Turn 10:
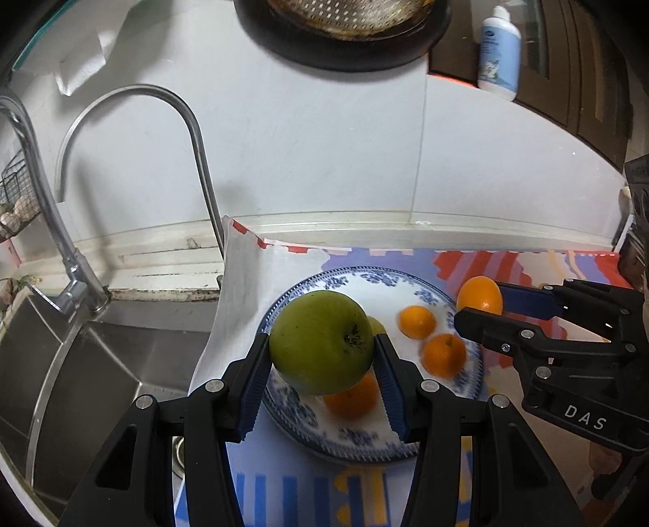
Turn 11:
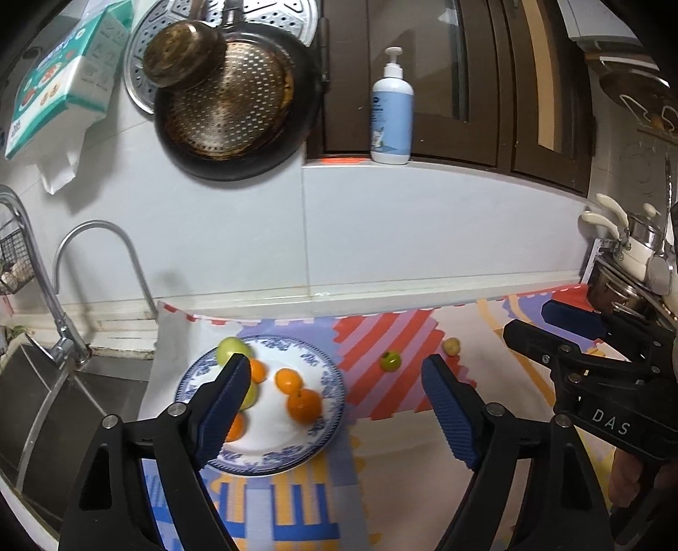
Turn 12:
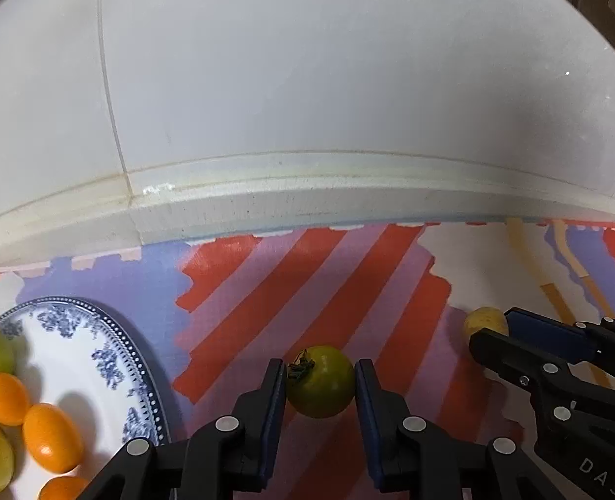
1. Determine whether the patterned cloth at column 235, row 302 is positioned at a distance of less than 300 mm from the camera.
Yes.
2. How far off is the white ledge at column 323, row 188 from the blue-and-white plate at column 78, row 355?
186 mm.
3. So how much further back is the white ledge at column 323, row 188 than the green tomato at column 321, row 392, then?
97 mm.
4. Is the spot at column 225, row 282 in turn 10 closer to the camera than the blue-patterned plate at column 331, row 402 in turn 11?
Yes.
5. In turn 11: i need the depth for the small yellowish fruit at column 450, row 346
346 mm.
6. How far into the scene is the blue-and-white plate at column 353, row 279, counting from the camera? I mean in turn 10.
289 mm.
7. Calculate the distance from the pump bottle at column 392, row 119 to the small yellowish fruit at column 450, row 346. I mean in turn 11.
334 mm.
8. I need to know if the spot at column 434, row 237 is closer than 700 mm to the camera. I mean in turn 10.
Yes.
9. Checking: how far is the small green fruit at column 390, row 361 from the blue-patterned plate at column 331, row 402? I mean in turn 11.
97 mm.
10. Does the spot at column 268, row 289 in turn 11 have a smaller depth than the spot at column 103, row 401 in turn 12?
No.
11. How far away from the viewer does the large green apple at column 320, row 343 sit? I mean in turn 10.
94 mm.
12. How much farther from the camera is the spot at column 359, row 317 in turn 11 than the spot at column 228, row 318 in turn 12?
259 mm.
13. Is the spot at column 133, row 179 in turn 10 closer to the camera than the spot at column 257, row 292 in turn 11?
Yes.
